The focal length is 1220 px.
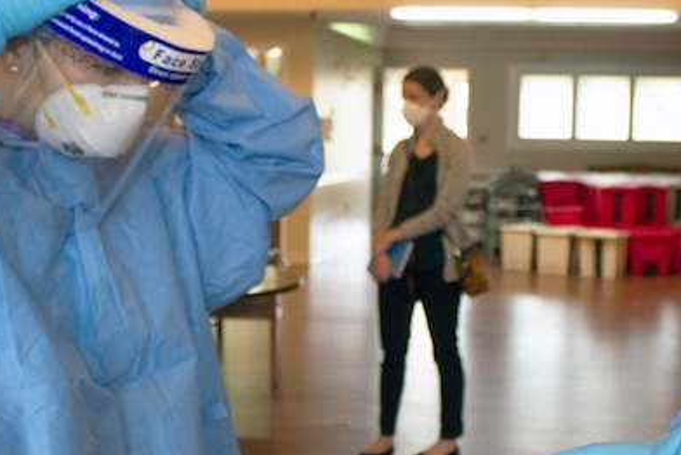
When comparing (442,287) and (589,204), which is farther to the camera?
(589,204)

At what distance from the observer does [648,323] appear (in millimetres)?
8156

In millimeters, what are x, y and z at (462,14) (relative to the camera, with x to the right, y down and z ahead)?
(1032, -1786, 10318)

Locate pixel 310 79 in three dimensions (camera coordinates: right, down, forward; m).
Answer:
(-0.27, -1.31, 10.87)

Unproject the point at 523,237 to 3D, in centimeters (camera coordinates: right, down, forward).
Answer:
(168, 9, 1116)

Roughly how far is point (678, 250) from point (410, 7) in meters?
3.51

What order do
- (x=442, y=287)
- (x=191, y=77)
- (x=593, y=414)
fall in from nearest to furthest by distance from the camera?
(x=191, y=77) < (x=442, y=287) < (x=593, y=414)

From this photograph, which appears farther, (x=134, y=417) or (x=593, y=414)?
(x=593, y=414)

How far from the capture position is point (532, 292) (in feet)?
31.9

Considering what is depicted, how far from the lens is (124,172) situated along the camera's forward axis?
1.52 m

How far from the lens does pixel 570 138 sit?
14.0m

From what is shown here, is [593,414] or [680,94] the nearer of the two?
[593,414]

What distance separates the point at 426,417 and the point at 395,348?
3.20 feet

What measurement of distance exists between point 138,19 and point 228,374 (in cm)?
504

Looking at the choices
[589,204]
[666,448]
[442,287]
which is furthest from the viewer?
[589,204]

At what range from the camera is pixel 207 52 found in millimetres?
1479

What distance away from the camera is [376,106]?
14.0 metres

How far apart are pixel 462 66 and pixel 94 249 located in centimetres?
1308

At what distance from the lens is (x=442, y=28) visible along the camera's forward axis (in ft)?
44.5

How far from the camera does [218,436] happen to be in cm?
162

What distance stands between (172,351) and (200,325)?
0.13 meters

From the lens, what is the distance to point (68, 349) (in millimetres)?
1355

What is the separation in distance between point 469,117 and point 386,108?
3.23 feet
